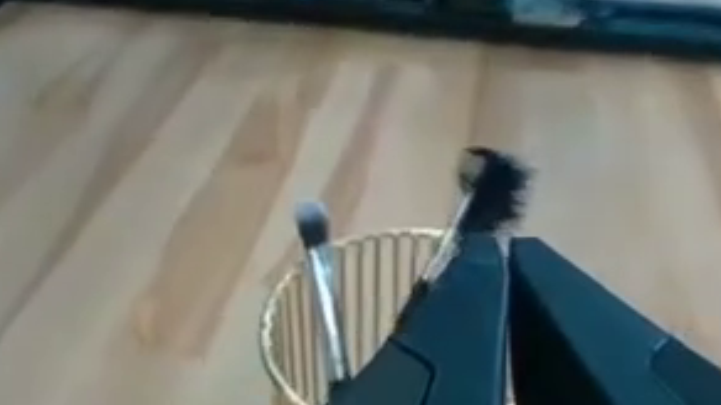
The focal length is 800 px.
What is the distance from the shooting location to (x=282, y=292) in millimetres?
238

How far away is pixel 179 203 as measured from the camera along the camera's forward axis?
0.432 m

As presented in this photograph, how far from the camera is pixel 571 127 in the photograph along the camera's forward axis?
49.4cm

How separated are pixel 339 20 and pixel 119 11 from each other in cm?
17.3

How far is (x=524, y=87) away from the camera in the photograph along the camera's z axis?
1.759 feet

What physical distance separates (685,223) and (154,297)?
0.269 meters

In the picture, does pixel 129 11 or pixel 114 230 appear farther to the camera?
pixel 129 11

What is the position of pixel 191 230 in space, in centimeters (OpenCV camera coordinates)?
(-8.3, 1.3, 41.5)

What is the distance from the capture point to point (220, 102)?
0.519 m

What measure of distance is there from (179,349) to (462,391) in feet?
0.984

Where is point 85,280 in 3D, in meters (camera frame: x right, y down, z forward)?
(-0.125, 0.035, 0.386)

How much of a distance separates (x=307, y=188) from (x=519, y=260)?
34.9cm

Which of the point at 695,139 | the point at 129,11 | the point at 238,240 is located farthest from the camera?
the point at 129,11

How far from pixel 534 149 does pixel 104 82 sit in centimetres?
28.2

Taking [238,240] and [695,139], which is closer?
[238,240]

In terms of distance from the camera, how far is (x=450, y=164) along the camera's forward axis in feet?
1.512

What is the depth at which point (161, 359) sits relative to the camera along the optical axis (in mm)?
348

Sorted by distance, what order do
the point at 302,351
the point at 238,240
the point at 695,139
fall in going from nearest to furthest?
the point at 302,351 → the point at 238,240 → the point at 695,139

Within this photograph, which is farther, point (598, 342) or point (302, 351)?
point (302, 351)

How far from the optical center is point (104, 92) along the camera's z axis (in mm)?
527

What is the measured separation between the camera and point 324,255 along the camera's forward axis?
246mm

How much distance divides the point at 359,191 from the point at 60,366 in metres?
0.171

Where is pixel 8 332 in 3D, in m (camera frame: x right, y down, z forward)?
(-0.148, 0.054, 0.361)
